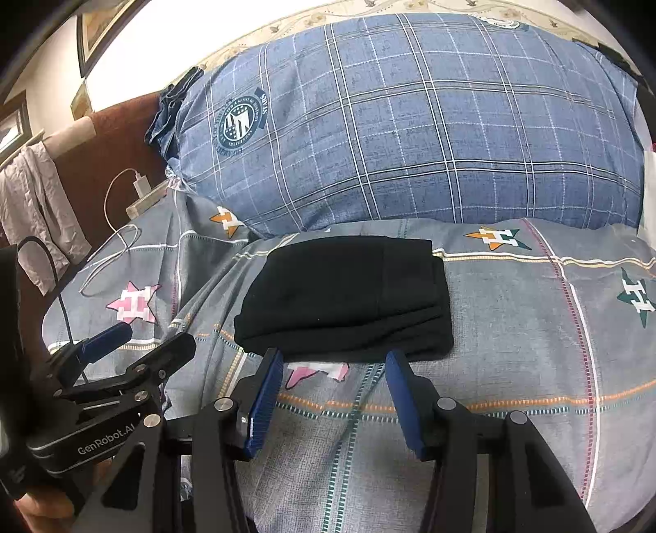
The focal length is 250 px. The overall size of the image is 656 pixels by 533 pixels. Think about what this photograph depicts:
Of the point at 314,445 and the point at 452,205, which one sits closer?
the point at 314,445

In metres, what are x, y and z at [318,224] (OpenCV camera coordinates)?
(-0.023, -0.128, 0.494)

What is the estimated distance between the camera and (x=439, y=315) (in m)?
0.186

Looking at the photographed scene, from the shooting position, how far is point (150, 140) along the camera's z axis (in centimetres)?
49.6

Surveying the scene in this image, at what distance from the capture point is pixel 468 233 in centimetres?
35.0

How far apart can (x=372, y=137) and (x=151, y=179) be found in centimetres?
58.9

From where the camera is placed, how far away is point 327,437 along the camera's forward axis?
0.587 feet

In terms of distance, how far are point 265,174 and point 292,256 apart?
281mm

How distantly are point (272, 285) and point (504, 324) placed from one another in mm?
240

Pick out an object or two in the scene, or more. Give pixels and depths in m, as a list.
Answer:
- pants (349, 299): 0.217 m

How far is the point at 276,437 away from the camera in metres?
0.187

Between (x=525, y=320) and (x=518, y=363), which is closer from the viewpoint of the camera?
(x=518, y=363)

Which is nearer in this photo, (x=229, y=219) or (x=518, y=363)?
(x=518, y=363)

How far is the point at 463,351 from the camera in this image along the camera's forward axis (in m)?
0.201

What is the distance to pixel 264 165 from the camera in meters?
0.450

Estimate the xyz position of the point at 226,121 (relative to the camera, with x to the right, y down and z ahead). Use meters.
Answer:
(-0.226, -0.366, 0.431)

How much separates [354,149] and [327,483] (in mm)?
464

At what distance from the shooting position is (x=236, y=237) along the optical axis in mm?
516
